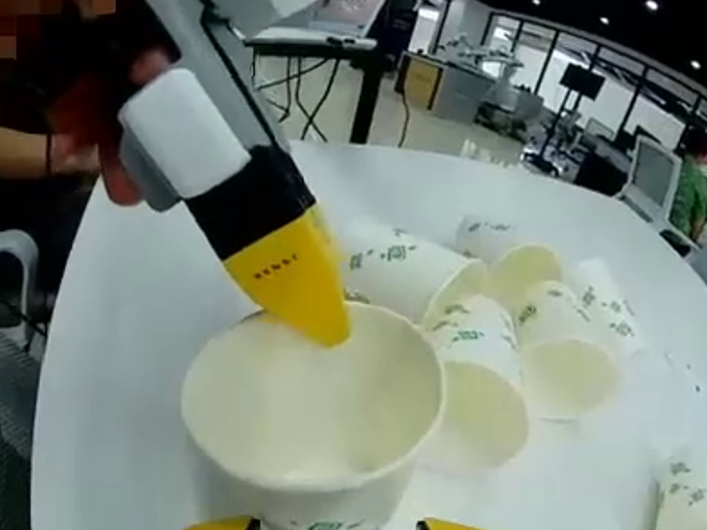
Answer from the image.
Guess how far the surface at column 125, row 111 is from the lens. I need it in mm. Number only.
74
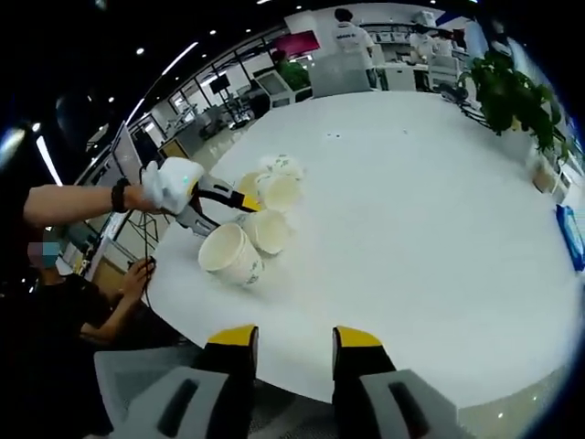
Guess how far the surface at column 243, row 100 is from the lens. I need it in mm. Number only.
3732
